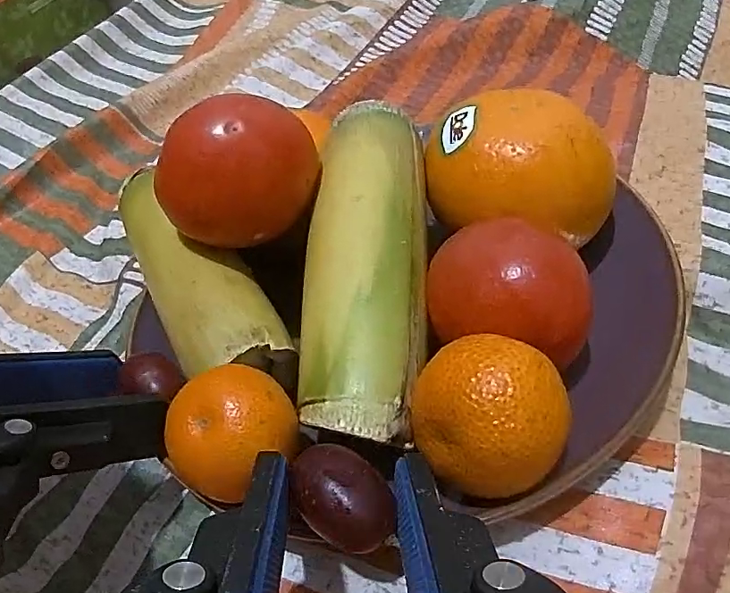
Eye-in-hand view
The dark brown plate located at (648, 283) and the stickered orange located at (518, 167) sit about 0.056 meters from each other.
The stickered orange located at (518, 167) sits 0.158 meters from the camera.
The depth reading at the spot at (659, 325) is 0.145 meters.
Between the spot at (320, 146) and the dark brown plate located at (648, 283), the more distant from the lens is the spot at (320, 146).
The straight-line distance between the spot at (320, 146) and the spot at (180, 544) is 0.144 meters.
